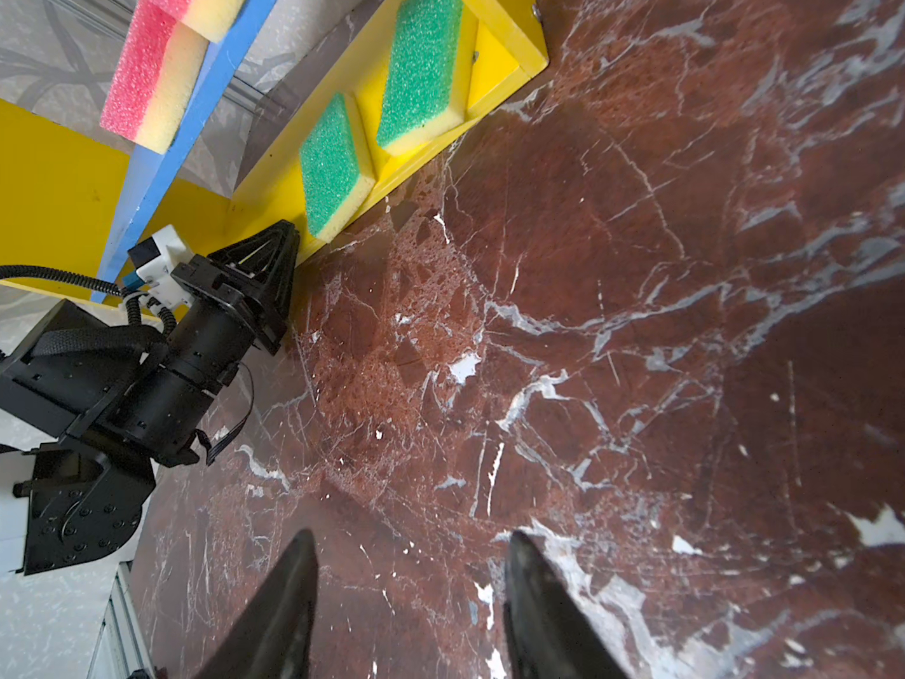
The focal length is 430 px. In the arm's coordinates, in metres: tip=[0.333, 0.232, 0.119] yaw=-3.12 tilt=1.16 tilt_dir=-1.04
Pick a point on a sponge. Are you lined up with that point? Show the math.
Sponge: pixel (435, 24)
Going straight down, the gripper lands at: (621, 539)
Gap right in the image ≈ -0.039 m
Gap up in the image ≈ 0.289 m
Image right, in the arm's axes = (cos(yaw), sin(yaw)) = (cos(-3.12), sin(-3.12)) = (-1.000, -0.022)
Image up, in the arm's axes = (-sin(yaw), cos(yaw)) = (0.022, -1.000)
Move = gap right × image right + gap up × image up = -0.039 × (-1.000, -0.022) + 0.289 × (0.022, -1.000) = (0.045, -0.288) m
Goal = tip + move = (0.333, 0.232) + (0.045, -0.288) = (0.378, -0.056) m
Distance to move = √(0.045² + (-0.288)²) = 0.291 m
Lined up (within 0.02 m)? 0.291 ≥ 0.02, so no
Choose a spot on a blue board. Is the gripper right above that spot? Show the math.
Blue board: pixel (223, 64)
Going straight down, the gripper lands at: (621, 539)
Gap right in the image ≈ -0.090 m
Gap up in the image ≈ 0.207 m
Image right, in the arm's axes = (cos(yaw), sin(yaw)) = (cos(-3.12), sin(-3.12)) = (-1.000, -0.022)
Image up, in the arm's axes = (-sin(yaw), cos(yaw)) = (0.022, -1.000)
Move = gap right × image right + gap up × image up = -0.090 × (-1.000, -0.022) + 0.207 × (0.022, -1.000) = (0.095, -0.205) m
Goal = tip + move = (0.333, 0.232) + (0.095, -0.205) = (0.428, 0.027) m
Distance to move = √(0.095² + (-0.205)²) = 0.226 m
Lined up (within 0.02 m)? 0.226 ≥ 0.02, so no
